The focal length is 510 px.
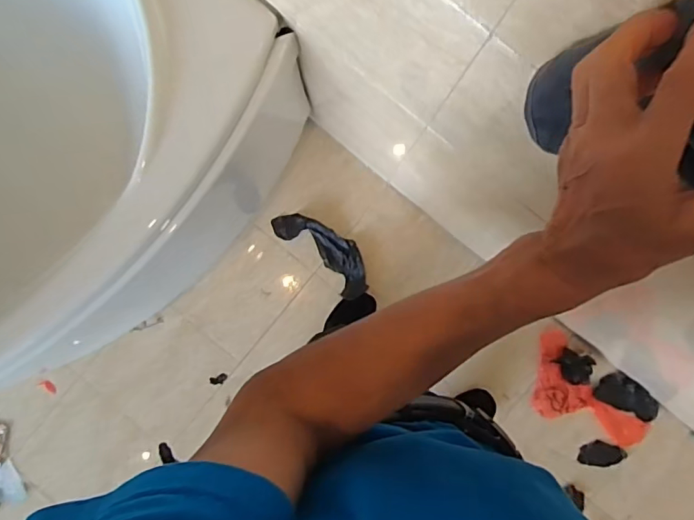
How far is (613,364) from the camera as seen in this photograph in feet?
4.263

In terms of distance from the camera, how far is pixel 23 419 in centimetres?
112.8

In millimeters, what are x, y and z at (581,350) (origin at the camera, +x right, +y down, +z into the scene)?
(571, 220, 1273)

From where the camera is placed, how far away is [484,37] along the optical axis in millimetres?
428

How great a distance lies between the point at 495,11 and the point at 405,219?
0.914 metres

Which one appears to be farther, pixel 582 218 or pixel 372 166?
pixel 372 166

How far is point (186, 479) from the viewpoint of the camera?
23.3cm

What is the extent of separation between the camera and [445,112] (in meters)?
0.627

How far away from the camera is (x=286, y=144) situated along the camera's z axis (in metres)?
1.219

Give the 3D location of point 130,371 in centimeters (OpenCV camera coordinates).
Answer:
(-53.1, 27.2, 121.3)

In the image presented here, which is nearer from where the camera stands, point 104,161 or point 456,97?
point 456,97

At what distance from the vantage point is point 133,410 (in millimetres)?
1191

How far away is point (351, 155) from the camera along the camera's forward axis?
4.236 feet

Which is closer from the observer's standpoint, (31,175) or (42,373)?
(42,373)

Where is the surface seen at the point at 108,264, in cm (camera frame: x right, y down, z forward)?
(-36.6, 0.7, 75.7)

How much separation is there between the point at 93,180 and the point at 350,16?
1.719m

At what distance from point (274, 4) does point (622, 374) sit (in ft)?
3.736

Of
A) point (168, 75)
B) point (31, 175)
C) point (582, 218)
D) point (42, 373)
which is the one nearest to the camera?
point (582, 218)

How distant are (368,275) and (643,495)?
2.718 ft

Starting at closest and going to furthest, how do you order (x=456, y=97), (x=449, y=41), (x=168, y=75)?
(x=449, y=41), (x=456, y=97), (x=168, y=75)

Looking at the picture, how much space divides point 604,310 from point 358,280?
2.005 ft

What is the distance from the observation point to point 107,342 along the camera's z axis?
1.178m

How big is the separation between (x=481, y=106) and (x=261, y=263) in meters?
0.829
